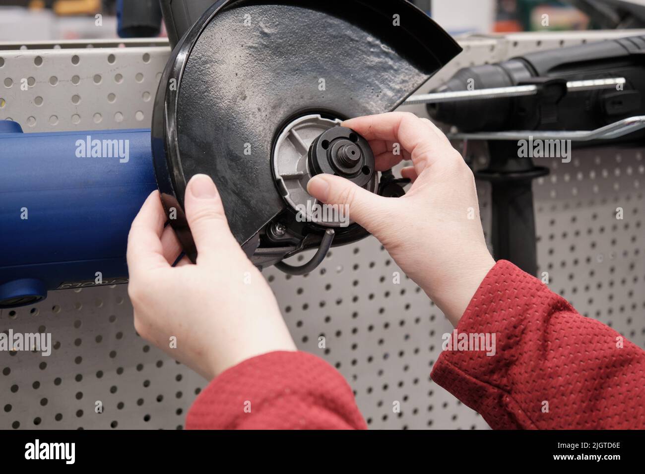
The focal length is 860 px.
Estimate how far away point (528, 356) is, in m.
0.582
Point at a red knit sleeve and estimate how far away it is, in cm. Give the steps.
Position in the image: (277, 396)
Opposite edges: (195, 400), (352, 394)
Size in the image = √((352 - 195)² + (400 - 394)²) = 157 px
True size ≈ 8.9 cm
Distance from the camera = focal length × true size / size in the image = 860 × 8.9 / 157 = 48.8 cm
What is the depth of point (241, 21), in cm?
59.6
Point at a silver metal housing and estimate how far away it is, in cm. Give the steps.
Position in the image: (300, 170)
Opposite edges: (294, 120), (318, 224)
Size in the image = √((318 - 294)² + (224 - 120)²) = 107 px
True size ≈ 7.7 cm
Distance from the camera = focal length × true size / size in the image = 860 × 7.7 / 107 = 61.9 cm
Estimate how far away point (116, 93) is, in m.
0.713
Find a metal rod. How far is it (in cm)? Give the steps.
Position in the image: (509, 91)
Opposite edges: (403, 102), (625, 81)
Size in the image = √((625 - 403)² + (102 - 81)²) = 223 px
True size ≈ 19.5 cm
Distance from the camera = focal length × true size / size in the image = 860 × 19.5 / 223 = 75.2 cm
